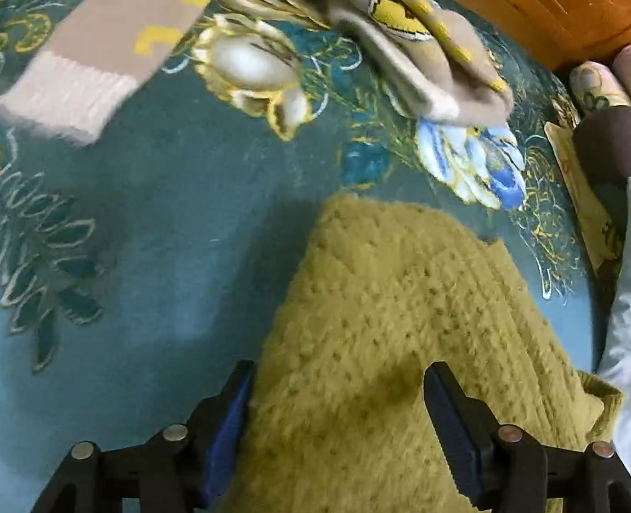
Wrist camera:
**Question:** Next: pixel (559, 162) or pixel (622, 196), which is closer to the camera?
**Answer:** pixel (622, 196)

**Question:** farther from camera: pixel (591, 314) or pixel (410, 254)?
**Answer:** pixel (591, 314)

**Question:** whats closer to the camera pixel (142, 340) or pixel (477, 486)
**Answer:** pixel (477, 486)

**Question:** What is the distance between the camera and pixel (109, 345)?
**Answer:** 5.1 inches

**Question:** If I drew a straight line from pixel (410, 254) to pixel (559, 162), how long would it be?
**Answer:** 16.6 inches

